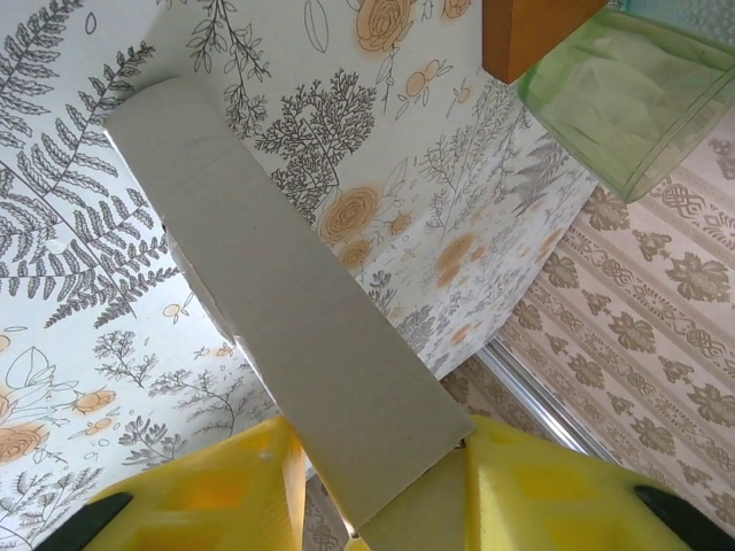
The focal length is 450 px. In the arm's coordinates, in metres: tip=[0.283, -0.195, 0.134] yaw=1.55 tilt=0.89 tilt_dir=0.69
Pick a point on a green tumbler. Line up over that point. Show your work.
Green tumbler: pixel (634, 88)
Where the gripper would land: (136, 128)
Offset right in the picture ≈ 0.198 m
Offset up in the picture ≈ -0.047 m, after correcting for the viewing angle (in raw pixels, the point is above the landing spot)
Picture right, in the arm's axes = (cos(yaw), sin(yaw)) = (cos(1.55), sin(1.55)) = (0.021, 1.000)
Picture up, in the arm's axes = (-sin(yaw), cos(yaw)) = (-1.000, 0.021)
Move = offset right × picture right + offset up × picture up = 0.198 × (0.021, 1.000) + (-0.047) × (-1.000, 0.021) = (0.051, 0.197) m
Target = tip + move = (0.283, -0.195) + (0.051, 0.197) = (0.334, 0.002) m
Length of the move = √(0.051² + 0.197²) = 0.203 m
Lined up to begin with (within 0.02 m)? 0.203 ≥ 0.02, so no
